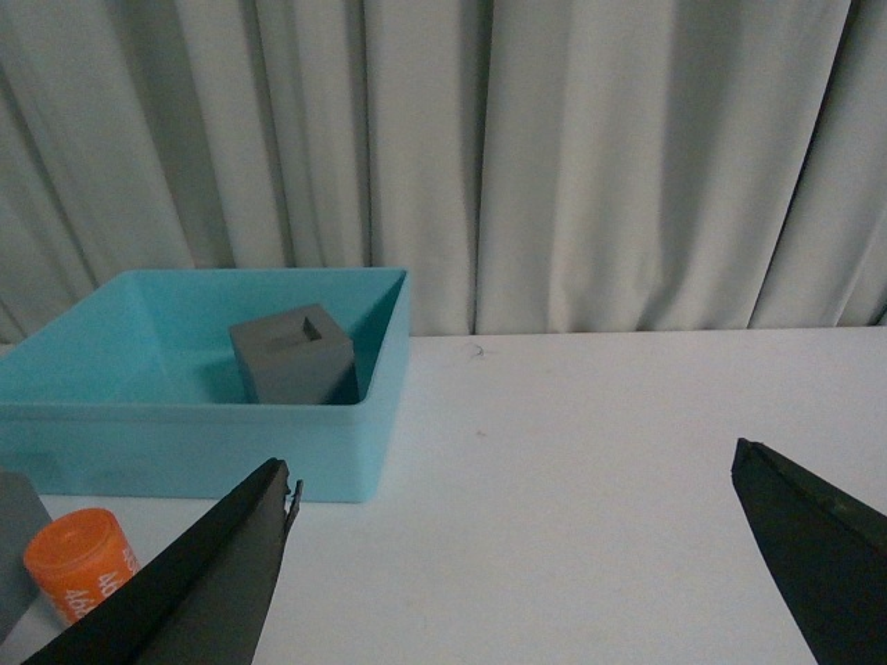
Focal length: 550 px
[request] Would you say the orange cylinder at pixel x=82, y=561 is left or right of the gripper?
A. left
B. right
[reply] A
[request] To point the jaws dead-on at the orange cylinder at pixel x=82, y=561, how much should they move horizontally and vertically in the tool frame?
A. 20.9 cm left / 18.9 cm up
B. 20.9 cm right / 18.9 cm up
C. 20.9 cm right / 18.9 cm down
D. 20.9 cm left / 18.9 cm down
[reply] D
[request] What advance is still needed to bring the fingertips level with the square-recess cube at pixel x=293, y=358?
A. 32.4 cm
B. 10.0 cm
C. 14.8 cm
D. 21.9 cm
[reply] A
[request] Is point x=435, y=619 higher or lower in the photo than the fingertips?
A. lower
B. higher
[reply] A
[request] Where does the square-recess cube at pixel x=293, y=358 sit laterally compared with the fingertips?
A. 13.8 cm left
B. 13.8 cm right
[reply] A
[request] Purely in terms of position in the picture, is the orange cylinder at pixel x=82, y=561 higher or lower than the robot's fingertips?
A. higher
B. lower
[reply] B
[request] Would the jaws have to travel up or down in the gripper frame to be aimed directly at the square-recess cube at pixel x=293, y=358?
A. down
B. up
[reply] A
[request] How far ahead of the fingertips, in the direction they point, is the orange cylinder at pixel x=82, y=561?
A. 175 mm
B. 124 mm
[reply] B
